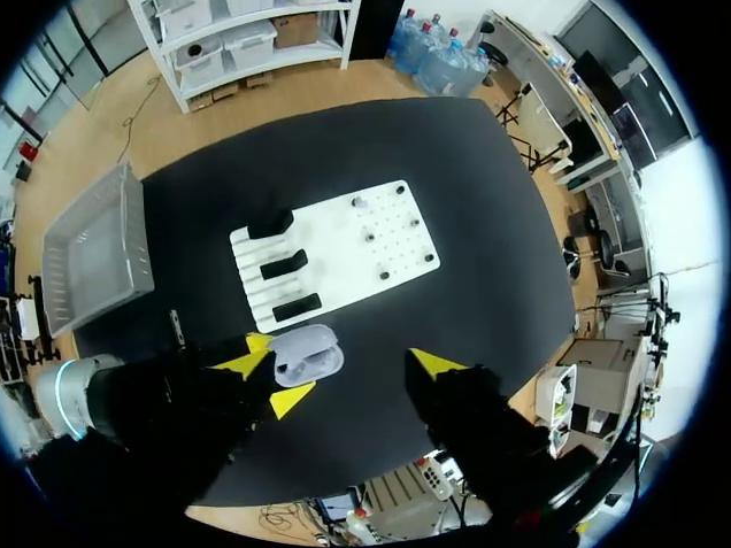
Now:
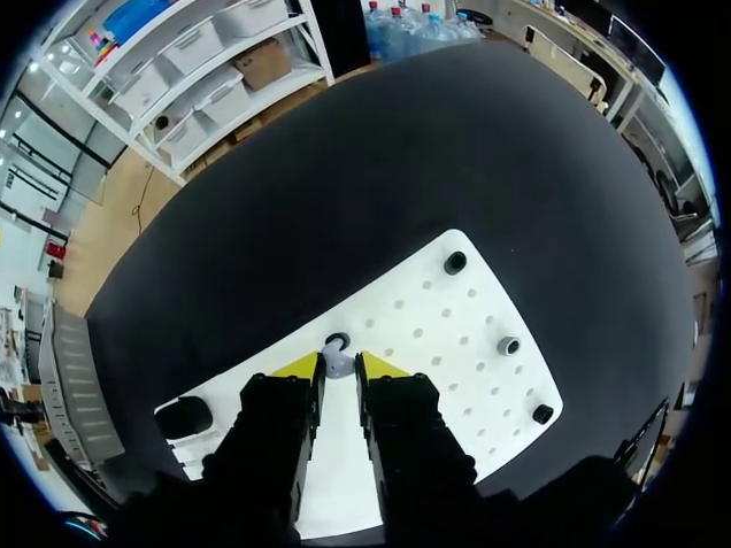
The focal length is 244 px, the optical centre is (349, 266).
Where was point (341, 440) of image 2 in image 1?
[347, 242]
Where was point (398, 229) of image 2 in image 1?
[382, 174]
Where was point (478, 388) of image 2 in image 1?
[401, 235]
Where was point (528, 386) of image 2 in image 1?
[422, 244]
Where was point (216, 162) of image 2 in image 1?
[300, 116]
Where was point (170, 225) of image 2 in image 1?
[265, 137]
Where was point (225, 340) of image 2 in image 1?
[299, 196]
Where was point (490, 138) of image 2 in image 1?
[432, 153]
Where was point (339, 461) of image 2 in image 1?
[344, 252]
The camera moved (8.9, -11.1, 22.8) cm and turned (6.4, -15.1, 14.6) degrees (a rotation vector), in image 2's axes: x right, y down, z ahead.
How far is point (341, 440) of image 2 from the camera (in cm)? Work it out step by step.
Match in image 1: (347, 242)
Lens distortion: too large to triangulate
Estimated depth ≈ 11.9 cm
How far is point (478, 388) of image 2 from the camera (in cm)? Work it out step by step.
Match in image 1: (401, 235)
Lens distortion: too large to triangulate
Estimated depth ≈ 11.4 cm
